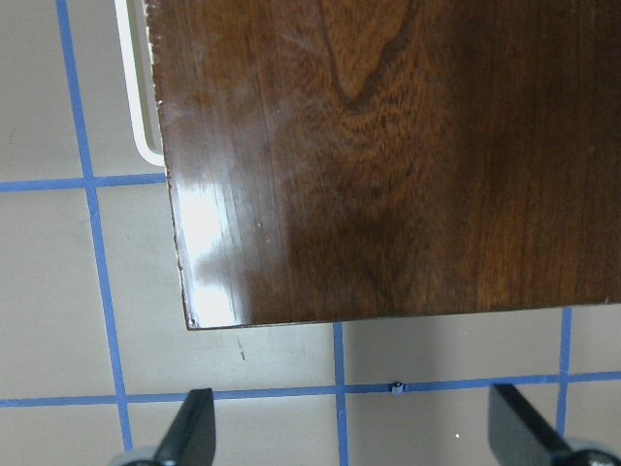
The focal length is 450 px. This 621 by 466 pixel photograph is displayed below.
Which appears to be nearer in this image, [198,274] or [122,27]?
[198,274]

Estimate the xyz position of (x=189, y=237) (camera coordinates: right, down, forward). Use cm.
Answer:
(-6.6, 0.1, 24.1)

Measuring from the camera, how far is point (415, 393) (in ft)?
1.611

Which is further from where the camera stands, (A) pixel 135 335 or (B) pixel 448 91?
(A) pixel 135 335

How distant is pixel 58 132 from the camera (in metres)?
0.441

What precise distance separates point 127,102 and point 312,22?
0.924 feet

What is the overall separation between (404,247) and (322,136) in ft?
0.239

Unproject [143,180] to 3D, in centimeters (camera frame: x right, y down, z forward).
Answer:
(-16.9, -5.5, 44.8)

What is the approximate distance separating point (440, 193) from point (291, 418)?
1.176 feet

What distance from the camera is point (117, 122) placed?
1.438 feet

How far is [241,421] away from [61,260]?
10.17 inches

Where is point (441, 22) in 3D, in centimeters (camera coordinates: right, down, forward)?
(6.3, -10.3, 21.8)

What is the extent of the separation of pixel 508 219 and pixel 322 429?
0.358m

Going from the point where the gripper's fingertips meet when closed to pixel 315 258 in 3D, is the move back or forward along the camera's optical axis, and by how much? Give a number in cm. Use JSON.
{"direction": "forward", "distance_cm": 8.3}

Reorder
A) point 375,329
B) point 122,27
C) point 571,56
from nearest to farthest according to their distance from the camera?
point 571,56 → point 122,27 → point 375,329

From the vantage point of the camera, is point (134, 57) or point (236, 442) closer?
point (134, 57)

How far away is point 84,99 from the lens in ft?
1.425

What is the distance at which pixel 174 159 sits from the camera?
0.232 metres

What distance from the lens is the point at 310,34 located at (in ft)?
0.721

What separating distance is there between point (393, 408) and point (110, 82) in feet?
1.459

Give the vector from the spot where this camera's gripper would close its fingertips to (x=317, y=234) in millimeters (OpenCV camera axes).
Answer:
(-10, -58, 80)

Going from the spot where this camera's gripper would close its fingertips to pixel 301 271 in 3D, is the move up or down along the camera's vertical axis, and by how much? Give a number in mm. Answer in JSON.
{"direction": "up", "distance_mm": 38}

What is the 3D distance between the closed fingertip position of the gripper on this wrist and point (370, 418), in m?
0.371

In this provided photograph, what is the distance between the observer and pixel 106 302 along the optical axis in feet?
1.558

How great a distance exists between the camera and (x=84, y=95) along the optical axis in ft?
1.423

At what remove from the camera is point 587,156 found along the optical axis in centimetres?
23.4

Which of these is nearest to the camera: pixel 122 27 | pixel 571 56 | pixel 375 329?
pixel 571 56
